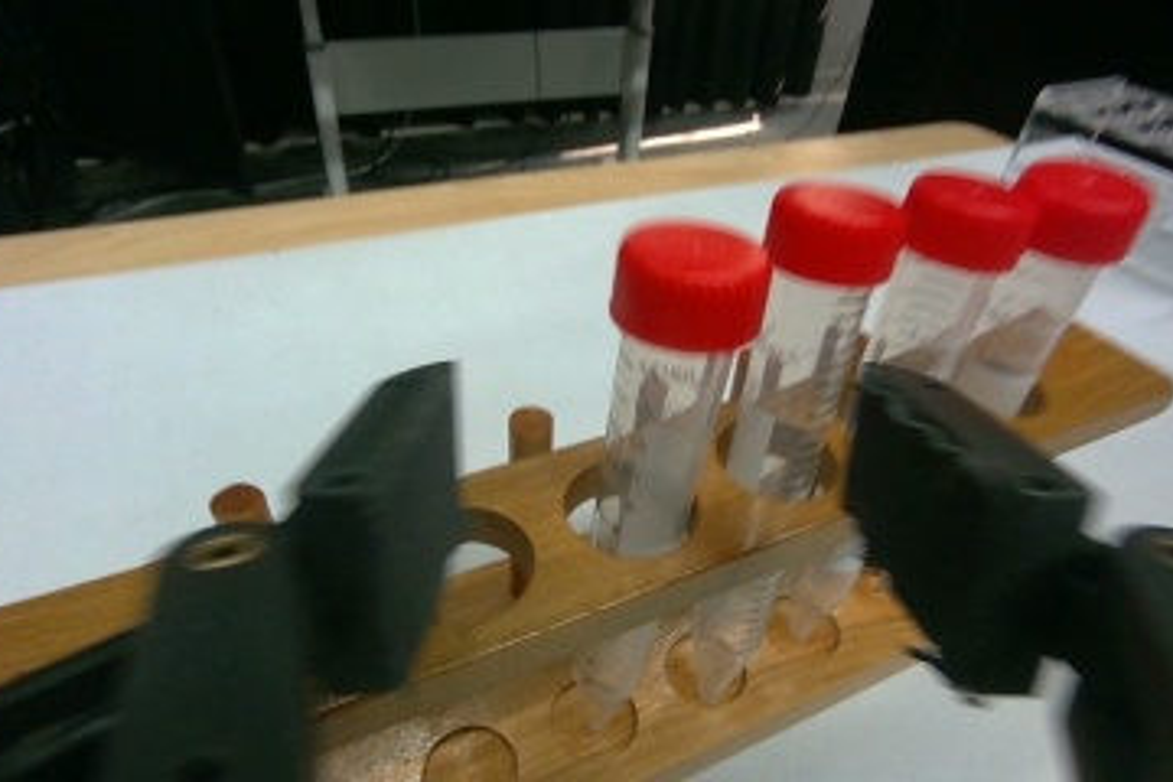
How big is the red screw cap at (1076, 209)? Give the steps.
True size ≈ 2.1 cm
Edges: (1019, 195), (1142, 226)
Size in pixels = √((1142 - 1019)² + (226 - 195)²) = 127 px
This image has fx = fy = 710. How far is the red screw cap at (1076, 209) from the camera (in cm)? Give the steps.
Depth = focal length · true size / size in pixels = 710 · 2.1 / 127 = 11.7 cm
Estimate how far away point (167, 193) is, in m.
1.714
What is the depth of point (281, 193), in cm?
178.7
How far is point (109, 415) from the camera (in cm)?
25.1
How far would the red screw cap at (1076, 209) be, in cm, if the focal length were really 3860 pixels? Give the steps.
Depth = focal length · true size / size in pixels = 3860 · 2.1 / 127 = 63.8 cm
